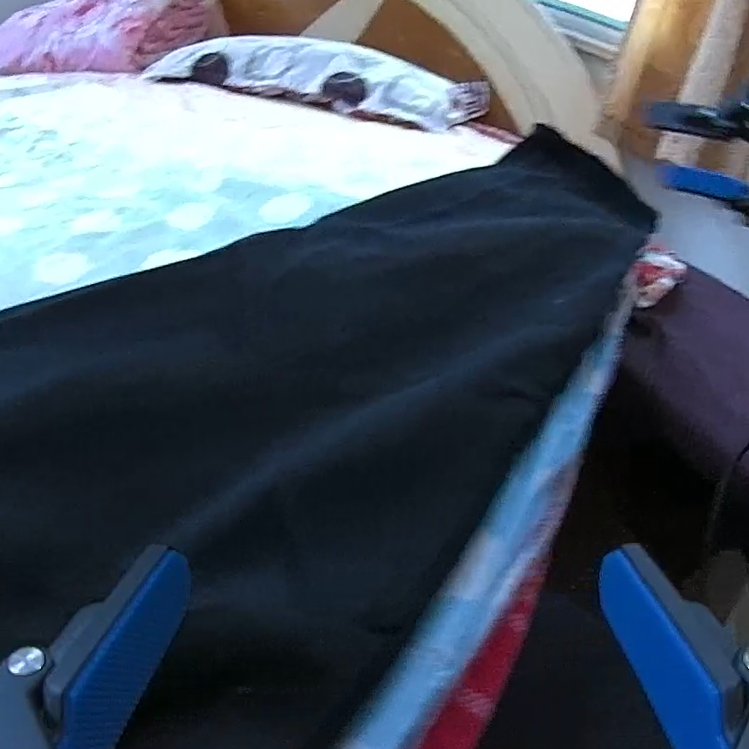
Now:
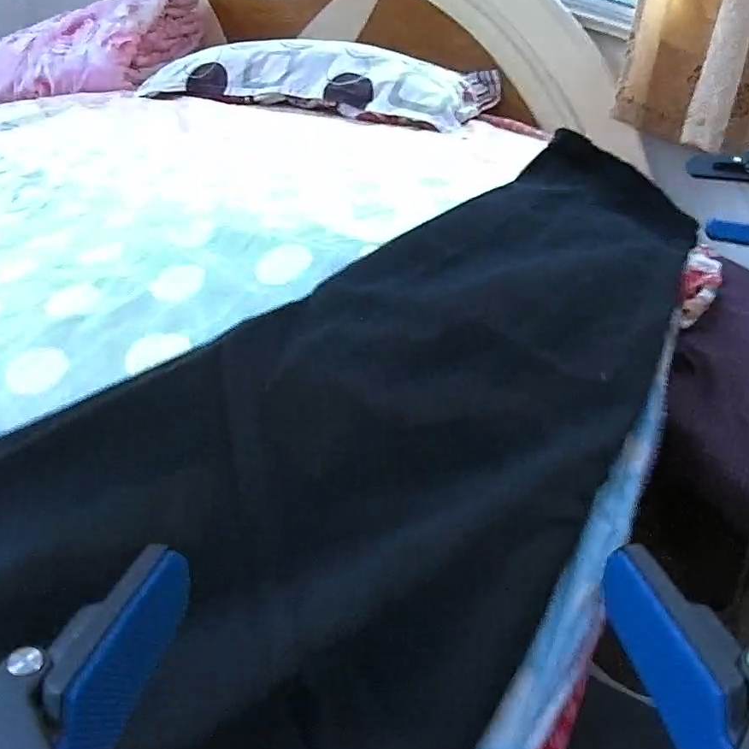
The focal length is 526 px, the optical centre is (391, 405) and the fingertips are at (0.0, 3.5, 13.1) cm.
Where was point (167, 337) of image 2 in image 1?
[182, 250]
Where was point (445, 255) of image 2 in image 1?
[430, 209]
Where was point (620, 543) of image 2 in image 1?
[577, 447]
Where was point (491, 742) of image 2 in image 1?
[451, 589]
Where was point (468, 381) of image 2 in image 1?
[445, 294]
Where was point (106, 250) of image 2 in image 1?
[124, 189]
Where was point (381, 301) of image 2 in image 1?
[374, 233]
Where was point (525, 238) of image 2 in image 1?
[502, 206]
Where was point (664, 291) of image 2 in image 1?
[624, 254]
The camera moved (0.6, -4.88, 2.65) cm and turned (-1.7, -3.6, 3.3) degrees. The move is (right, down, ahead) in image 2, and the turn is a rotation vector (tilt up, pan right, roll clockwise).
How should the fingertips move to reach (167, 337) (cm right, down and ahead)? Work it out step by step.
Same point in image 1: (182, 250)
Lens distortion: too large to triangulate
Depth ≈ 22.3 cm
Right of the camera ≈ -10.2 cm
Down from the camera ≈ -3.1 cm
Offset = (right, down, depth) − fingertips = (-10.2, -3.1, 22.3) − (0.0, 3.5, 13.1) = (-10.2, -6.6, 9.2) cm
If I closed now, would that point be between the fingertips? no
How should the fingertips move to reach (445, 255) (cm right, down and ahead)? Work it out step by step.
Same point in image 1: (430, 209)
Lens distortion: too large to triangulate
Depth ≈ 26.0 cm
Right of the camera ≈ 2.7 cm
Down from the camera ≈ -7.7 cm
Offset = (right, down, depth) − fingertips = (2.7, -7.7, 26.0) − (0.0, 3.5, 13.1) = (2.7, -11.2, 12.9) cm
If I closed now, would that point be between the fingertips? no
